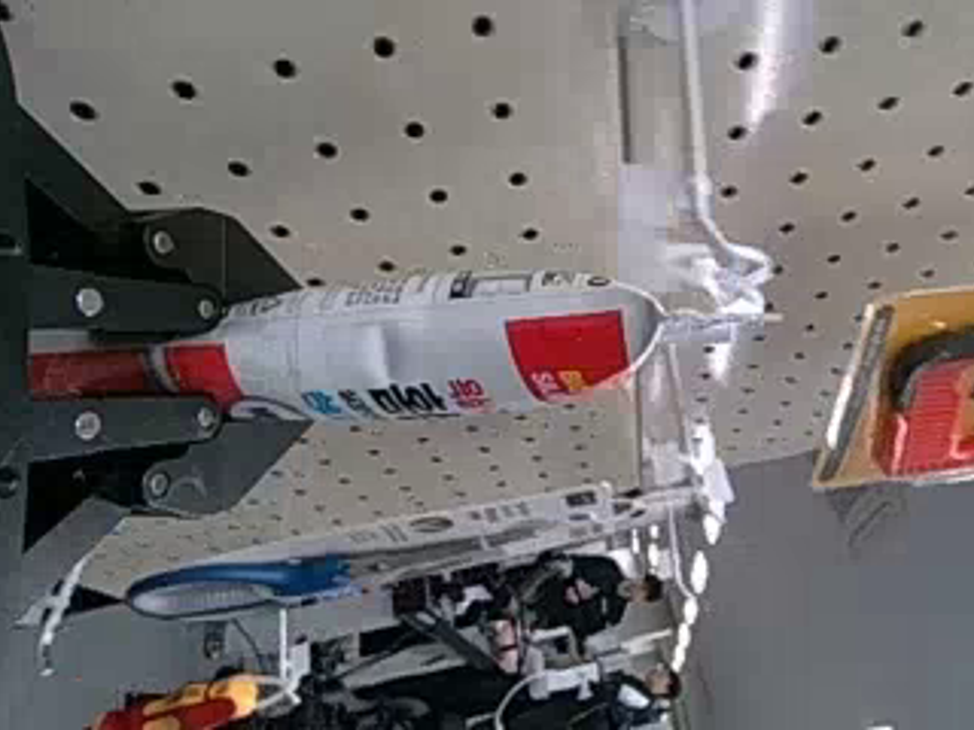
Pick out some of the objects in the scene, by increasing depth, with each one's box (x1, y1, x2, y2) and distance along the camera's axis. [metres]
- red tool in packaging: [30, 271, 667, 420], 0.114 m
- blue handled scissors: [128, 520, 554, 620], 0.275 m

